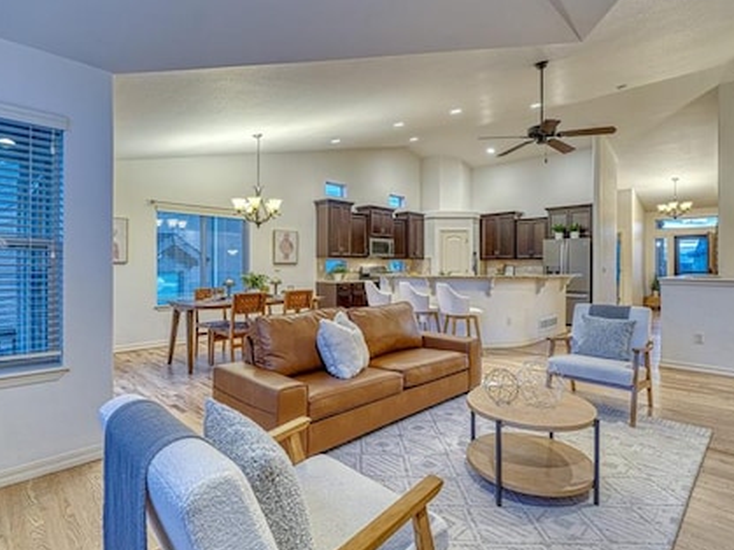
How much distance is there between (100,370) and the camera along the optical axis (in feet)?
9.62

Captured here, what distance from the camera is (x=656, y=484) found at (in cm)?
247

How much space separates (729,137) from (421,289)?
4436 millimetres

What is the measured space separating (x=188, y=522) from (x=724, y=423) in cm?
407

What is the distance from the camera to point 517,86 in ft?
16.6

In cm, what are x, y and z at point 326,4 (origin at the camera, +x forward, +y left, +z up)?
(227, 21, 142)

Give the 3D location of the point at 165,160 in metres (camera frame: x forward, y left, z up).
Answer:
(6.74, 3.04, 1.75)

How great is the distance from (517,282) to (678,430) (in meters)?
3.27

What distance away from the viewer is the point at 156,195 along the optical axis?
6612mm

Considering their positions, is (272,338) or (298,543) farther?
(272,338)

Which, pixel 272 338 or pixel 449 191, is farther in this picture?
pixel 449 191

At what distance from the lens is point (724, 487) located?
8.00 feet

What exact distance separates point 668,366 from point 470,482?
13.0ft

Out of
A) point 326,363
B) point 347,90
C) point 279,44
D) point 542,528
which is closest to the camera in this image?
point 542,528

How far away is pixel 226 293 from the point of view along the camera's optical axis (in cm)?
614

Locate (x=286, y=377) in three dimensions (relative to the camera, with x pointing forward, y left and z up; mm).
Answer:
(2973, 527, -675)

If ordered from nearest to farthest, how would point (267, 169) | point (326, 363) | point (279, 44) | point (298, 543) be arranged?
point (298, 543) < point (279, 44) < point (326, 363) < point (267, 169)

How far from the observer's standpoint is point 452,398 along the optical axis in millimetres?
3920

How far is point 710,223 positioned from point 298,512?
14.3 m

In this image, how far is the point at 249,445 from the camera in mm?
1164

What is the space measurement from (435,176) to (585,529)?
8404 millimetres

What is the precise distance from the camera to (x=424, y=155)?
9.76 meters

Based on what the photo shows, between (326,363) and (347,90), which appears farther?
(347,90)
